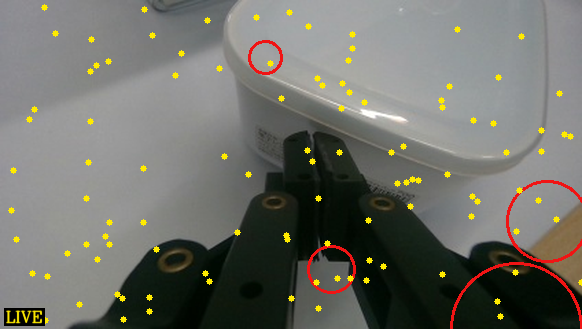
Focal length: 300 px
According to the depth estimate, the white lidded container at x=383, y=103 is 9.4 centimetres from the camera.
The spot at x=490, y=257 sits 6.1 centimetres from the camera.
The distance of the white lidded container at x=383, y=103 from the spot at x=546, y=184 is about 13.7 centimetres.
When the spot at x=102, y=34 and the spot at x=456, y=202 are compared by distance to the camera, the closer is the spot at x=456, y=202.
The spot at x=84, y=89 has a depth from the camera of 16.4 centimetres.
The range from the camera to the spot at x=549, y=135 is 18.3 centimetres.
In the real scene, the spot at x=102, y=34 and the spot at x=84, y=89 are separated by 4.5 centimetres, point to point.
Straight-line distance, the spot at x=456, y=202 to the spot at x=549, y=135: 8.9 centimetres.
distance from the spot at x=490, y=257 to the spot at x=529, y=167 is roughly 14.4 centimetres
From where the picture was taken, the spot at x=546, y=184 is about 16.5 centimetres away.
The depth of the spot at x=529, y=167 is 16.9 centimetres.
